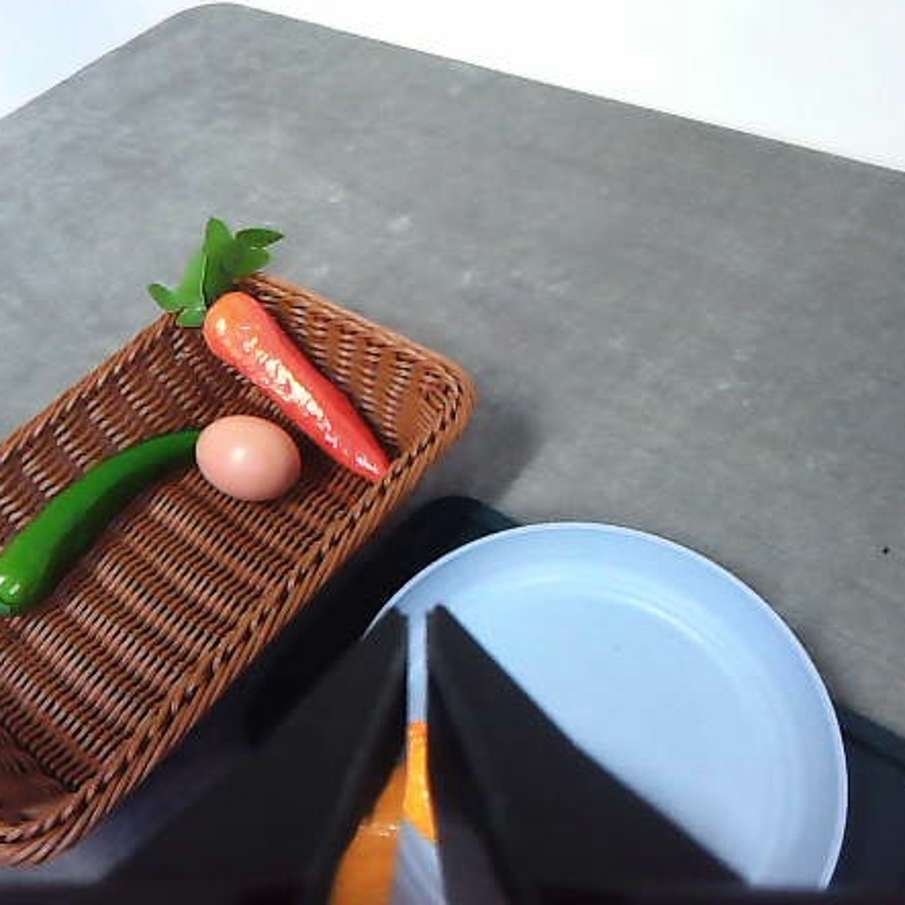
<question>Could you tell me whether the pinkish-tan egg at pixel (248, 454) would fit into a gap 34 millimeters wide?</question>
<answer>No</answer>
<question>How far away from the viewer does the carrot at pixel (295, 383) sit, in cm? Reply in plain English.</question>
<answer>The camera sees the carrot at pixel (295, 383) at a depth of 50 centimeters.</answer>
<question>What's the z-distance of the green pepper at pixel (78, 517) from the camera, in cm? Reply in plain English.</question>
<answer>The green pepper at pixel (78, 517) has a depth from the camera of 47 centimeters.</answer>
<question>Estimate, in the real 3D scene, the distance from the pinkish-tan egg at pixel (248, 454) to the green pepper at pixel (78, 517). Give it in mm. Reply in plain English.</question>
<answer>A string stretched from the pinkish-tan egg at pixel (248, 454) to the green pepper at pixel (78, 517) would measure 93 millimeters.</answer>
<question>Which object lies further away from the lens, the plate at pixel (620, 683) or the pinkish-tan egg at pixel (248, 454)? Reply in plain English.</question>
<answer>Comparing the plate at pixel (620, 683) with the pinkish-tan egg at pixel (248, 454), the object at greater depth is the pinkish-tan egg.</answer>
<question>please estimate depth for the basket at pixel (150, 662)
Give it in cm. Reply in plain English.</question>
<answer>Seen from the camera, the basket at pixel (150, 662) lies at a depth of 44 centimeters.</answer>
